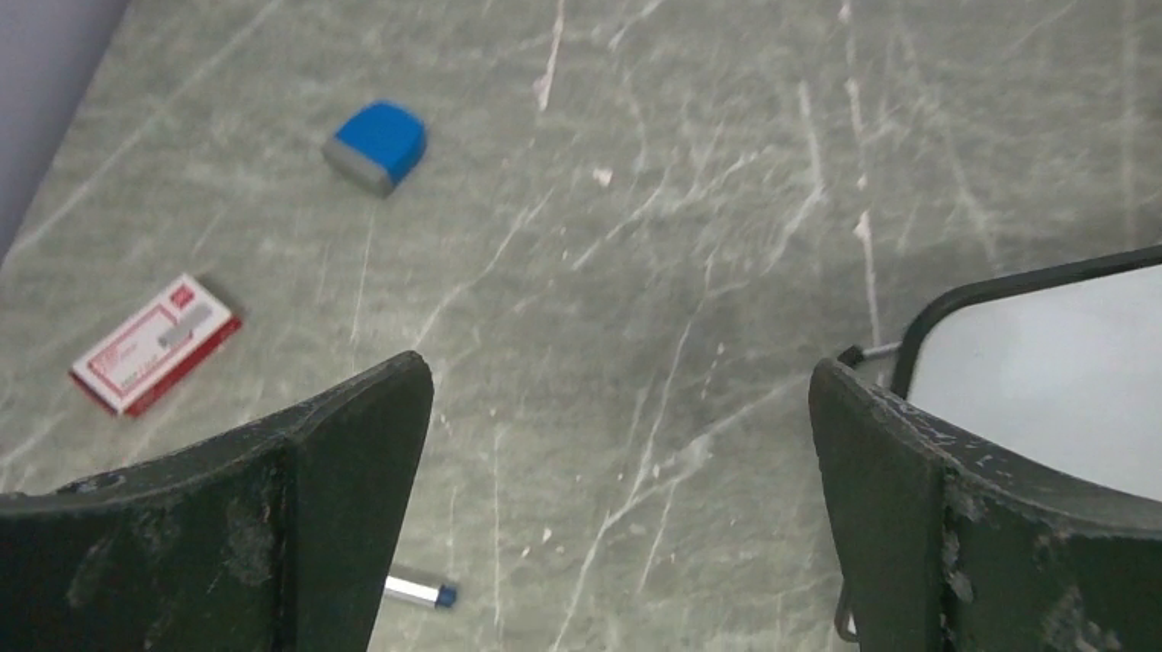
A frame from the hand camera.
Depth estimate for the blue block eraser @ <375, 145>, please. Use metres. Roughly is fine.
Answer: 0.39 metres.
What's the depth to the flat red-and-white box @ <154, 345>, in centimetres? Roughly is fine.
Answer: Close to 34 centimetres.
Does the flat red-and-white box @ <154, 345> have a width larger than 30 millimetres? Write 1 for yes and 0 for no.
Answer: 1
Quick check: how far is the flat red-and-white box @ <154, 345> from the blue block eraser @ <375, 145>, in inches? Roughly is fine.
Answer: About 6 inches.
